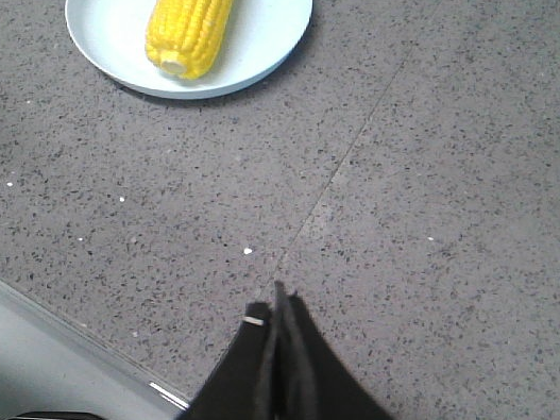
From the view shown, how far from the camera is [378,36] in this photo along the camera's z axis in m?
0.41

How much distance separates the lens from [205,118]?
36.5 centimetres

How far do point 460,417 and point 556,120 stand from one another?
0.22 m

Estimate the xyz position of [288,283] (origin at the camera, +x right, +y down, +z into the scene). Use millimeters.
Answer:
(5, 43, 311)

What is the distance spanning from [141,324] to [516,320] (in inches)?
8.42

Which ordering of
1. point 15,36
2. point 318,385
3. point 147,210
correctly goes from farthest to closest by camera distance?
point 15,36 > point 147,210 > point 318,385

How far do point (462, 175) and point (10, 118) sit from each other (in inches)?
12.22

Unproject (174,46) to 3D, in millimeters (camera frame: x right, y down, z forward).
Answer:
(-70, -108, 344)

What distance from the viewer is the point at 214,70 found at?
1.248 ft

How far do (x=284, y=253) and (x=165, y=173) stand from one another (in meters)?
0.10

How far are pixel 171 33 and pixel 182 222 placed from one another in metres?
0.12

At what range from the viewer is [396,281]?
315mm

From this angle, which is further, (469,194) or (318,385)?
(469,194)

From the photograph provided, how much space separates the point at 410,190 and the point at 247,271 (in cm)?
12.0

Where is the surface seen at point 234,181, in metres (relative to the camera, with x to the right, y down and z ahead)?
(-0.030, -0.019, 0.343)

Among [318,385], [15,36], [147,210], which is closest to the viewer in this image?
[318,385]

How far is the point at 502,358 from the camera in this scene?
11.67 inches

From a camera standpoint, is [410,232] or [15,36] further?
[15,36]

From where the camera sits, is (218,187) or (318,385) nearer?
(318,385)

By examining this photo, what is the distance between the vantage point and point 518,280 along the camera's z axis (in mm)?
318

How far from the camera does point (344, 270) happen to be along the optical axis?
1.039ft

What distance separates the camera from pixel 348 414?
0.07 meters

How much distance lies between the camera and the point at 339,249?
1.059ft
